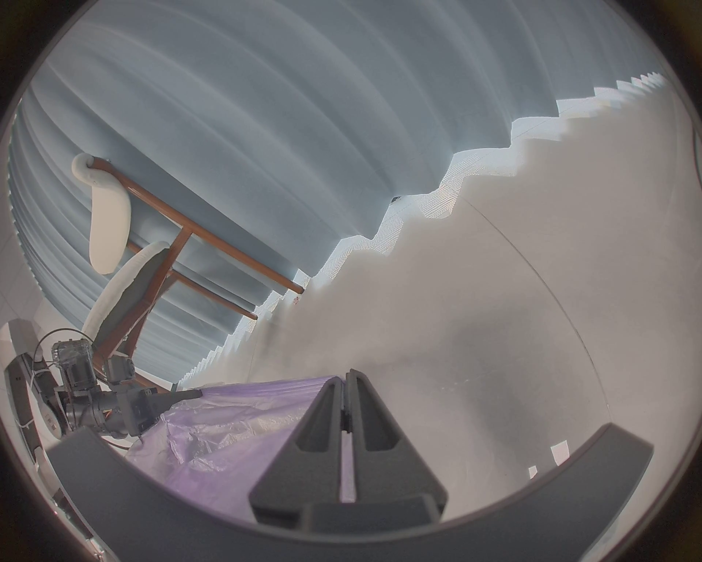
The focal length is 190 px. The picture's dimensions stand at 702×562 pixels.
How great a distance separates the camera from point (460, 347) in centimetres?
21.2

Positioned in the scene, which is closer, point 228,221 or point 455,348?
point 455,348

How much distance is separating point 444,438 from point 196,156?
657 millimetres

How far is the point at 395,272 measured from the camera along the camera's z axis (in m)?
0.36

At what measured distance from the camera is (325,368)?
1.186 ft

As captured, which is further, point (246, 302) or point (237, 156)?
point (246, 302)

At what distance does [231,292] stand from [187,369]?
4.106ft

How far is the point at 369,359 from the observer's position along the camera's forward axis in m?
0.30

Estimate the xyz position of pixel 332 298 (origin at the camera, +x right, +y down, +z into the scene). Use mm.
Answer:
(-42, 44, 465)

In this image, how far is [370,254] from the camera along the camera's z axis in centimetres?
44.7

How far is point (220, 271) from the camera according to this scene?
593 millimetres

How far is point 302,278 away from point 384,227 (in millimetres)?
309

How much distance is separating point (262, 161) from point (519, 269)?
523 mm

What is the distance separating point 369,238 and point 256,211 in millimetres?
280

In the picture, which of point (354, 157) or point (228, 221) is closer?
point (354, 157)

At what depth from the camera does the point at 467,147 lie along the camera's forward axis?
13.83 inches

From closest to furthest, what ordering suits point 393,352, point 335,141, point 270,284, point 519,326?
point 519,326 < point 393,352 < point 335,141 < point 270,284

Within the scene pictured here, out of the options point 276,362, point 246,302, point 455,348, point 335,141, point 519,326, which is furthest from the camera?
point 246,302

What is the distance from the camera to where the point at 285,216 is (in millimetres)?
453

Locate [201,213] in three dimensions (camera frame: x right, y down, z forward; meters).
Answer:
(-0.383, -0.172, 0.397)

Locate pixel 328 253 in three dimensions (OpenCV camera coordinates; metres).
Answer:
(-0.061, -0.078, 0.548)

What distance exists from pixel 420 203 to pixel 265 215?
37.1 cm

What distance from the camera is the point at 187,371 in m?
1.22
